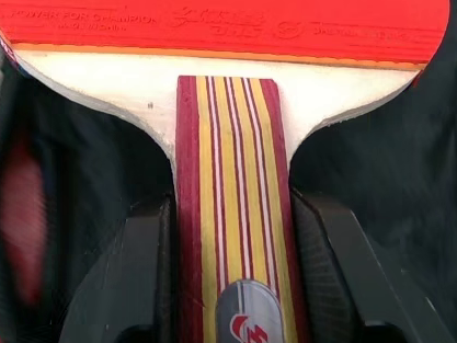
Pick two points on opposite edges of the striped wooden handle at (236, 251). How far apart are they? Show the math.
Actual span ≈ 2.1 cm
Edges: (182, 252), (294, 251)
Span in pixels = √((294 − 182)² + (252 − 251)²) = 112 px
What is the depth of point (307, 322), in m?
0.07
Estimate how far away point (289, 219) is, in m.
0.09
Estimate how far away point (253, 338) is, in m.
0.07
